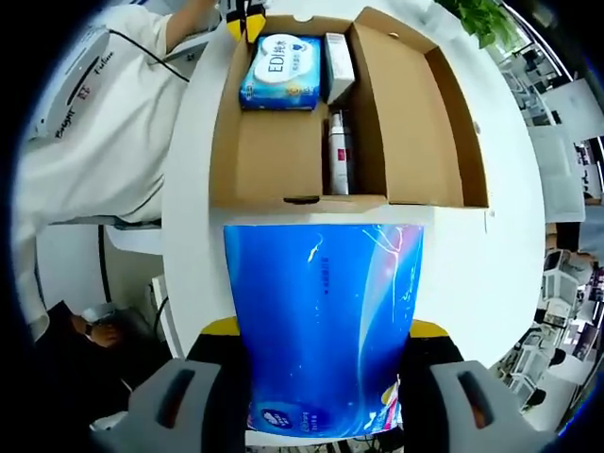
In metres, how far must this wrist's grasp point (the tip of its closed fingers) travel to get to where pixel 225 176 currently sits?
0.157

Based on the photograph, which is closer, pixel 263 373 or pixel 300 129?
pixel 263 373

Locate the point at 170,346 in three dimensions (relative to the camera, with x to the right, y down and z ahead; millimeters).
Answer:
(-256, 202, 227)

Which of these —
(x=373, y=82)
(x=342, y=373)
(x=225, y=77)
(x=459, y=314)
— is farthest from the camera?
(x=459, y=314)

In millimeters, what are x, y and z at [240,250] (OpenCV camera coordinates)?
(-34, 9, 83)

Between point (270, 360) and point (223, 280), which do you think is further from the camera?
point (223, 280)

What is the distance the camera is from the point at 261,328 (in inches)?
2.96

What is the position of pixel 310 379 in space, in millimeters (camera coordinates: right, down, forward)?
(-3, 67, 71)

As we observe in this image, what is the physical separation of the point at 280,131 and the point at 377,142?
0.134 meters

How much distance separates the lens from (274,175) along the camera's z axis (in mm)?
236

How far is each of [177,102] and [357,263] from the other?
1.332ft

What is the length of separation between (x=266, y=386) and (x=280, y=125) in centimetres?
27.5

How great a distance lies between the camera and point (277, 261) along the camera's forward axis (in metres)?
0.082

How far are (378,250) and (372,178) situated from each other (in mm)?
127

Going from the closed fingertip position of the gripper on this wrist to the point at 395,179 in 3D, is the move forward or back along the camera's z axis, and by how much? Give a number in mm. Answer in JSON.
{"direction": "forward", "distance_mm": 42}

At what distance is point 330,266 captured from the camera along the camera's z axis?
8.0 centimetres

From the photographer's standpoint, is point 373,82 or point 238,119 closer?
point 373,82

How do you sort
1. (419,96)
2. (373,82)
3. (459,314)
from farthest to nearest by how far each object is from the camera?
(459,314) > (419,96) > (373,82)

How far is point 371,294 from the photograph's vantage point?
77 mm

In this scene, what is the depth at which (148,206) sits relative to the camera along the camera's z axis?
274mm

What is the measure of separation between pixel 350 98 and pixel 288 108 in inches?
3.31

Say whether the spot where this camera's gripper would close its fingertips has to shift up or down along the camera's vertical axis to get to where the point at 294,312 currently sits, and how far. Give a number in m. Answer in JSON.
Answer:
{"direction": "up", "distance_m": 0.021}

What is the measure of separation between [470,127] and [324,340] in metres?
0.308

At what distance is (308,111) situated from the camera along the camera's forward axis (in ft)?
0.805

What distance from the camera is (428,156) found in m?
0.192

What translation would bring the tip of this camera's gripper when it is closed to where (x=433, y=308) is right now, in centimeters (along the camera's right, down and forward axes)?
(18.5, 7.7, 15.0)

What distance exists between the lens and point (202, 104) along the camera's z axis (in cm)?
22.3
